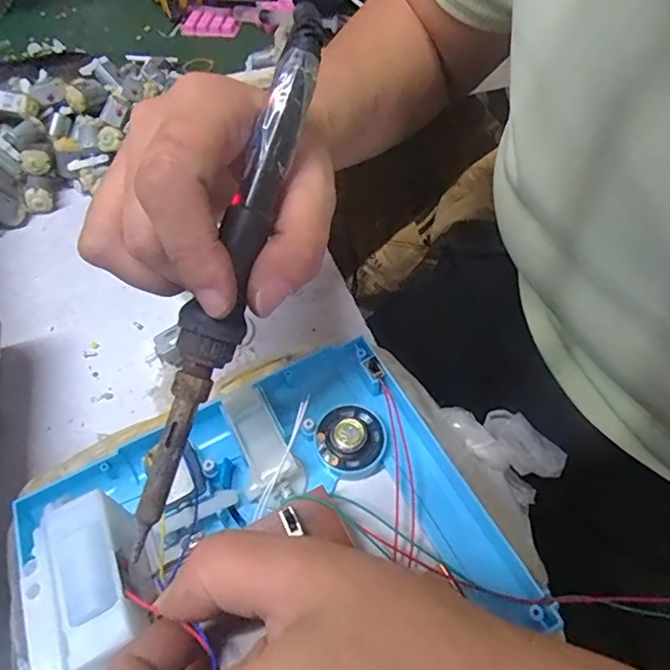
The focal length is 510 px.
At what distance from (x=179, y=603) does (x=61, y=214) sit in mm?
312

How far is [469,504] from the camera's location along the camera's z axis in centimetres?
21.3

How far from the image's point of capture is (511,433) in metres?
0.22

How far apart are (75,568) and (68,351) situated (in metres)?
0.16

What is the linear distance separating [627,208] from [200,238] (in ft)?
0.48

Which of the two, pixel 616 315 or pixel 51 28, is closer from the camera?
pixel 616 315

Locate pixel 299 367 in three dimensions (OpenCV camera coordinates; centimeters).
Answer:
(-1.7, 1.4, 23.5)

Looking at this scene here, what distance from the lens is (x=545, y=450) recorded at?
8.56 inches

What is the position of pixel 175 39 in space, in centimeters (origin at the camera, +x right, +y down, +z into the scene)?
(-17.3, -32.0, 52.5)

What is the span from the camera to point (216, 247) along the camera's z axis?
0.15m

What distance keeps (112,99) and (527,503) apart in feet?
1.32

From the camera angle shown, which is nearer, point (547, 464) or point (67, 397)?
point (547, 464)

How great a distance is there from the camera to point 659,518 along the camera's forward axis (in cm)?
28.3

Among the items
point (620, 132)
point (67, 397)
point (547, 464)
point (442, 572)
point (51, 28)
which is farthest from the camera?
point (51, 28)

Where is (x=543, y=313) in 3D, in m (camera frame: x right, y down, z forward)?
(0.130, -0.014, 0.325)

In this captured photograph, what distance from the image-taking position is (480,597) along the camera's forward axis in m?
0.19

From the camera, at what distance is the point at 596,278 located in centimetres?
21.5

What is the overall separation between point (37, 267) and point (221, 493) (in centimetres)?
22.3

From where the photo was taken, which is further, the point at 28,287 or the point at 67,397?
the point at 28,287

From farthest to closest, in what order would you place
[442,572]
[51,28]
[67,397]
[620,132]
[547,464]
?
[51,28] → [67,397] → [547,464] → [442,572] → [620,132]

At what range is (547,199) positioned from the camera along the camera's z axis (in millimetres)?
218

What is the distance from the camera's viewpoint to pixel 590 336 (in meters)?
0.24

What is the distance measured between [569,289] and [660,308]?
0.153 ft
